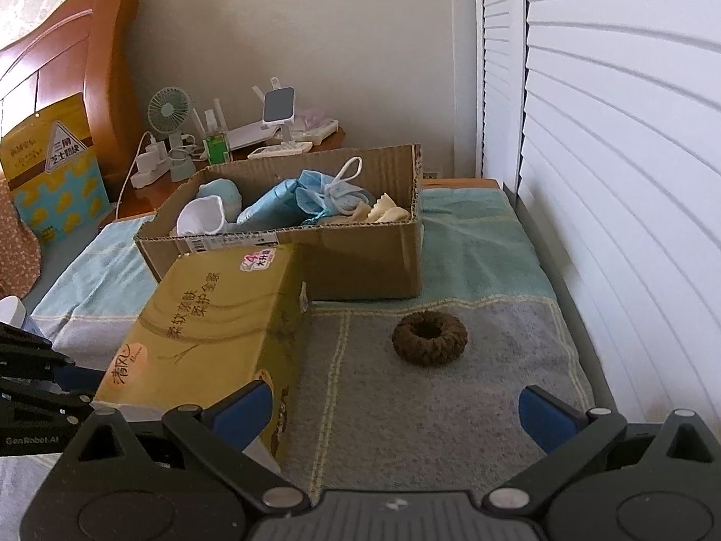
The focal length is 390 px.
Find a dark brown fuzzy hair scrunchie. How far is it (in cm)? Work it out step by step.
Position in the image: (425, 338)
Endpoints: (391, 338), (467, 338)
Size in the image = 467 - 391 = 76 px
True size ≈ 4.3 cm
Depth = focal length * true size / size in the image = 390 * 4.3 / 76 = 22.1 cm
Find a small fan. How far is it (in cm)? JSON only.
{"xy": [168, 110], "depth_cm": 63.6}
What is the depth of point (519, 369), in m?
0.210
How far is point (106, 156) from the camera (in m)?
0.684
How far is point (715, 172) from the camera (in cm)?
10.5
